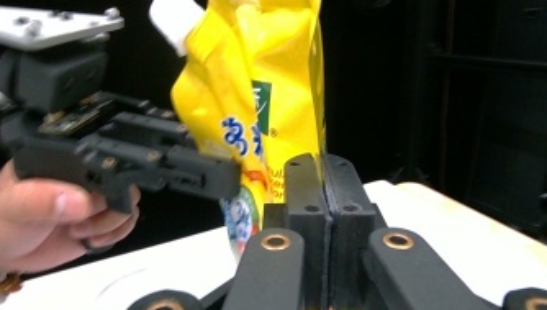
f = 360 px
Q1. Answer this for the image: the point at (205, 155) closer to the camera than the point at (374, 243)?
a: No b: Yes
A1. a

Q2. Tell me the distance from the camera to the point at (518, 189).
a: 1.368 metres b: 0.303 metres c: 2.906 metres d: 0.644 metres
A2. a

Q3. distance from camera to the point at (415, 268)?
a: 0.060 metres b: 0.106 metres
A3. a

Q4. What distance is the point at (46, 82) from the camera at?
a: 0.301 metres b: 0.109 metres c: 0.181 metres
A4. c

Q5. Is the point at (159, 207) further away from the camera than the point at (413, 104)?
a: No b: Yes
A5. a

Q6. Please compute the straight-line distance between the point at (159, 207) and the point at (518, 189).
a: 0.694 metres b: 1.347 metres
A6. b

